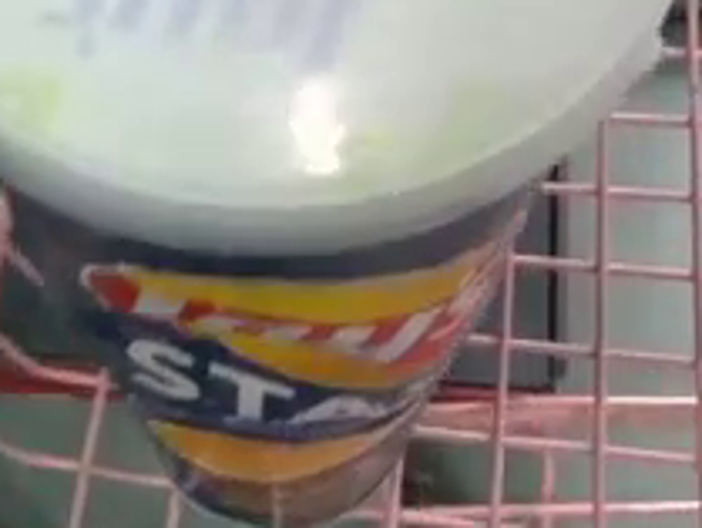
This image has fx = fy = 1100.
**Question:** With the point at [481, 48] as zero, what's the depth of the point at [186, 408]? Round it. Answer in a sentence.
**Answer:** It's 0.09 m farther away.

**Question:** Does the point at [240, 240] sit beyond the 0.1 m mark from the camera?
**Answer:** Nope.

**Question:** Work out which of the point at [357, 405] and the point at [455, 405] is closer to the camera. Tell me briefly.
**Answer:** The point at [357, 405], it seems.

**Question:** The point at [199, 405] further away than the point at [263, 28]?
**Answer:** Yep.

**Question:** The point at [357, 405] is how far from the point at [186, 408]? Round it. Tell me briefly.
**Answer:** Around 0.03 m.

